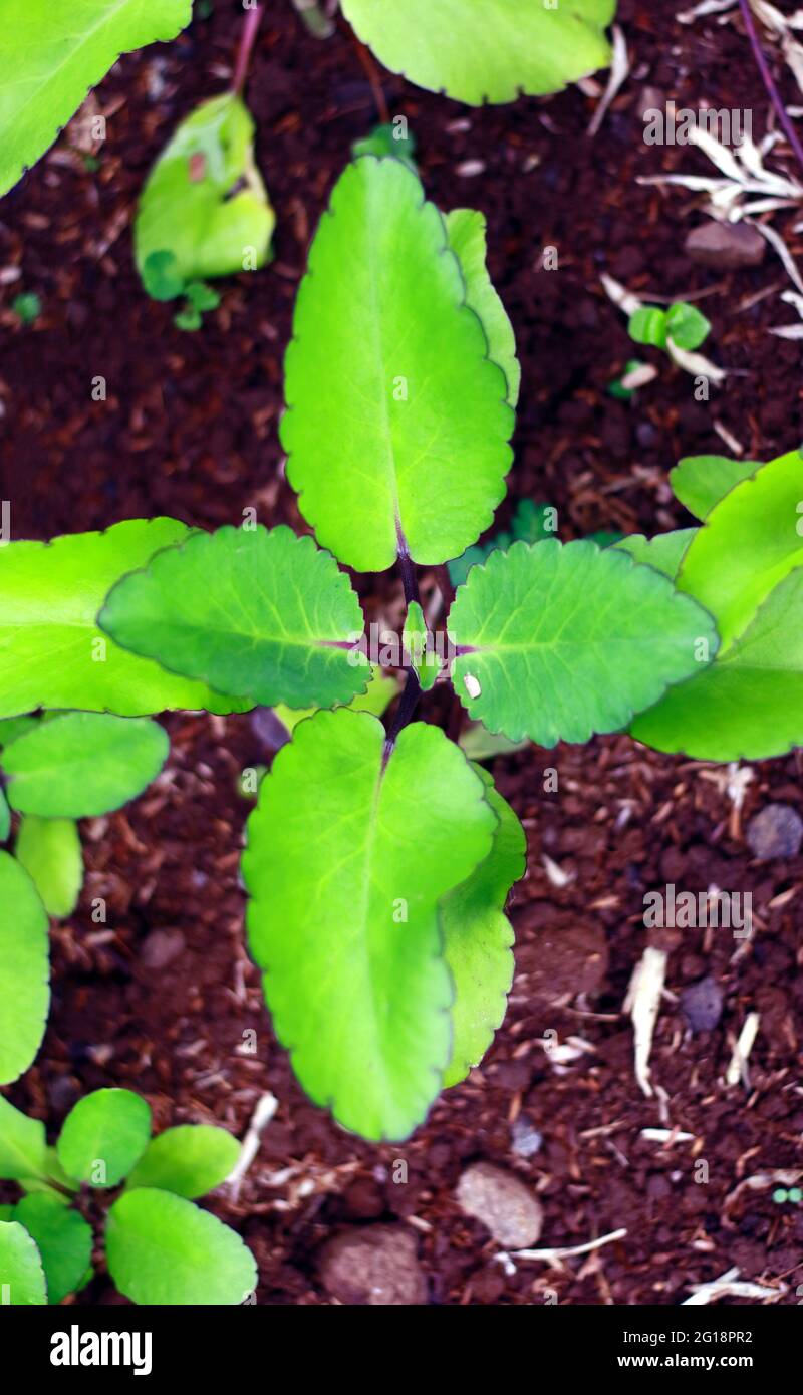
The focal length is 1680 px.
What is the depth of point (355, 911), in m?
0.382
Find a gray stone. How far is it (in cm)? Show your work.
Location: (373, 1267)
Endpoints: (321, 1258), (426, 1280)
Span in the image = sqrt((426 - 321)^2 + (1280 - 1258)^2) = 107 px
Actual span: about 3.2 cm
Depth = focal length * actual span / span in the image = 1680 * 3.2 / 107 = 50.2 cm
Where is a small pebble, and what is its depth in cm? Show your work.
Location: (501, 1205)
Endpoints: (466, 1170), (536, 1240)
Span in the image = sqrt((536 - 466)^2 + (1240 - 1170)^2) = 99 px
Actual span: about 3.0 cm
Depth = focal length * actual span / span in the image = 1680 * 3.0 / 99 = 50.9 cm
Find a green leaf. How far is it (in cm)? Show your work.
Location: (360, 911)
Endpoints: (364, 715), (364, 1137)
Span in the image = 1137 - 715 = 422 px
Actual span: about 9.6 cm
Depth = focal length * actual span / span in the image = 1680 * 9.6 / 422 = 38.2 cm
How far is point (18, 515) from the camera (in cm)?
53.8
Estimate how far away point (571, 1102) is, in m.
0.505
